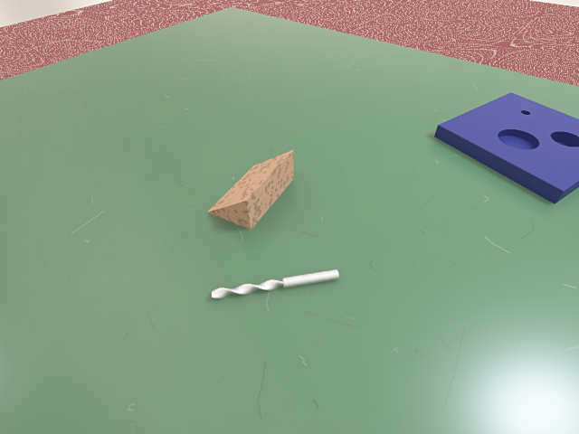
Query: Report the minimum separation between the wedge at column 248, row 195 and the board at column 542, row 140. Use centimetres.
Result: 16 cm
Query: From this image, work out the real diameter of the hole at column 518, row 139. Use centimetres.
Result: 3 cm
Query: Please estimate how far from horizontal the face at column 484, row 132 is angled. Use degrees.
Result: 0 degrees
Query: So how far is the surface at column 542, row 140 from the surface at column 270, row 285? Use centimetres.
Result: 28 cm
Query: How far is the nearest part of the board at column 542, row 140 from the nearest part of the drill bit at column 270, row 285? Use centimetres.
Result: 19 cm
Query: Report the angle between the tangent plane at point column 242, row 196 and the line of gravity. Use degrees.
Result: 55 degrees
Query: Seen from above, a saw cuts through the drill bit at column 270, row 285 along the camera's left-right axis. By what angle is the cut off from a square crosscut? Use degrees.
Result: 81 degrees
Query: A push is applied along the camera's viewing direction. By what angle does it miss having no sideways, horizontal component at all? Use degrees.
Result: 45 degrees
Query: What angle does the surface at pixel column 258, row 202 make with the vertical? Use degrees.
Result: 0 degrees
